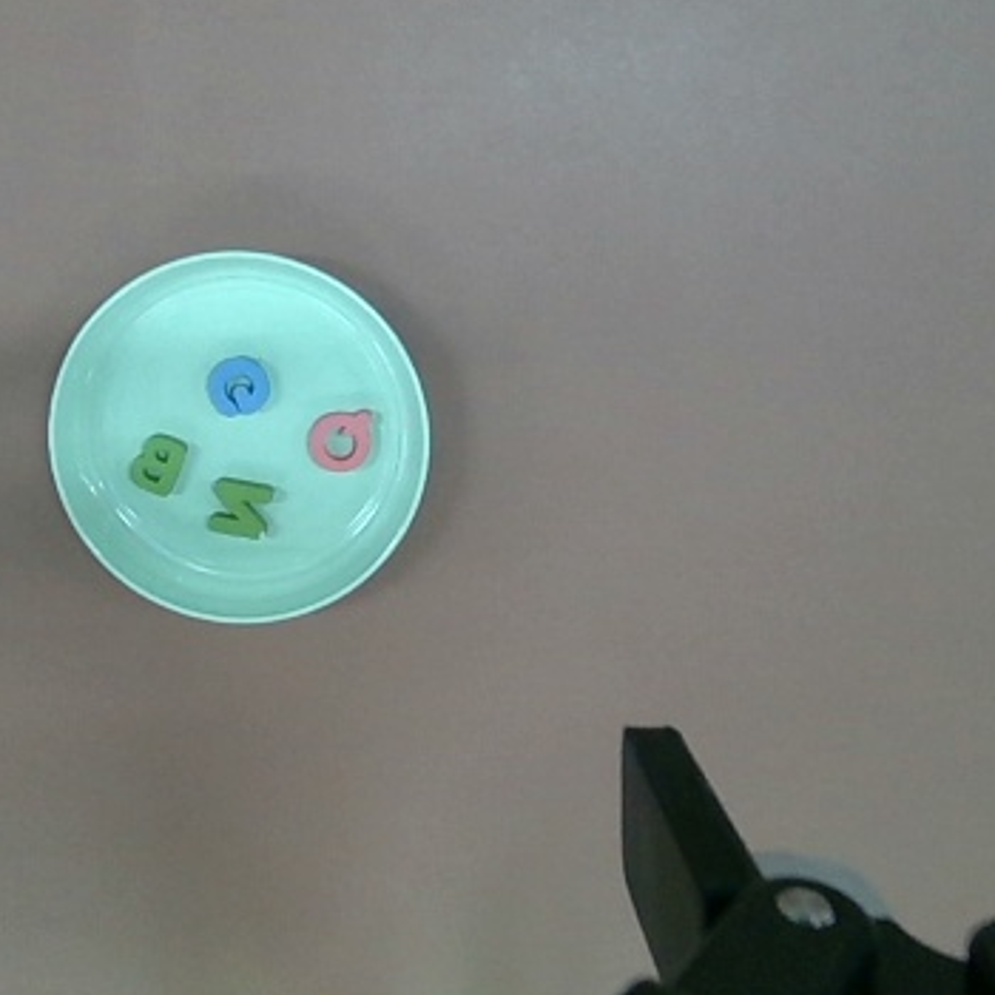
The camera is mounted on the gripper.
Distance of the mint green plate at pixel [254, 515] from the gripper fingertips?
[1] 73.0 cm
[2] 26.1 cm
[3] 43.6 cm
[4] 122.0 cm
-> 3
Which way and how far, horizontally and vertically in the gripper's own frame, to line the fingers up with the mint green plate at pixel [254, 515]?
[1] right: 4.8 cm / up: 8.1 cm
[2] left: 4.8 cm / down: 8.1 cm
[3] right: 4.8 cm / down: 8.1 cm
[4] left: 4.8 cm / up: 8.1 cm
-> 2
